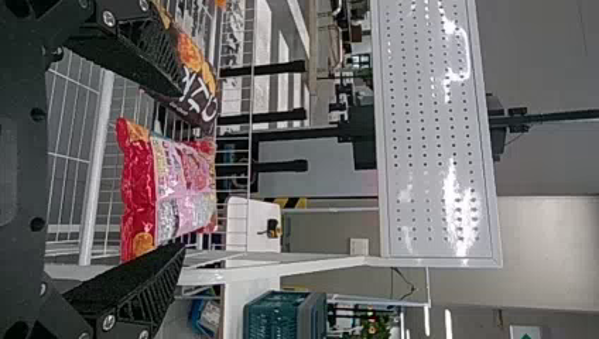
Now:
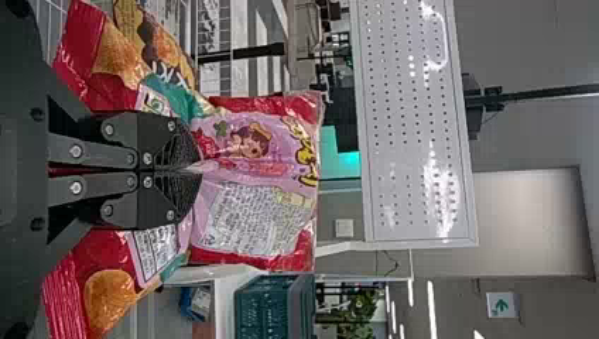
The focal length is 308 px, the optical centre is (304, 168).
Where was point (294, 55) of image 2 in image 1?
[315, 75]
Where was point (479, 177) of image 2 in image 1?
[501, 200]
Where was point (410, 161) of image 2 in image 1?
[430, 175]
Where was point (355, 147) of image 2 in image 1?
[373, 164]
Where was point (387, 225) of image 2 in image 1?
[404, 240]
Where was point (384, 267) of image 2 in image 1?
[400, 291]
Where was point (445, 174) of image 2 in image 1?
[467, 190]
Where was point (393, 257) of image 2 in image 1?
[409, 280]
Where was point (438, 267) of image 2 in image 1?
[456, 294]
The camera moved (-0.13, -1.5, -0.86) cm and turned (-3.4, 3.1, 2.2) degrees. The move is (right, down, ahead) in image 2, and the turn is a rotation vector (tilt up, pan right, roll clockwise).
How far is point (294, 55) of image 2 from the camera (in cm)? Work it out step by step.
Match in image 1: (315, 75)
Lens distortion: small
Corrected for the turn = (315, 75) rotated by (3.4, -3.1, -2.2) degrees = (294, 55)
Parallax in x = 294 - 294 = 0 px, too small to triangulate
Depth by eye ≈ 683.1 cm
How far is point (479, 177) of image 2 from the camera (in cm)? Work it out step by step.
Match in image 1: (501, 200)
Lens distortion: small
Corrected for the turn = (501, 200) rotated by (3.4, -3.1, -2.2) degrees = (478, 174)
Parallax in y = 174 - 177 = -3 px, too small to triangulate
Depth by eye ≈ 204.0 cm
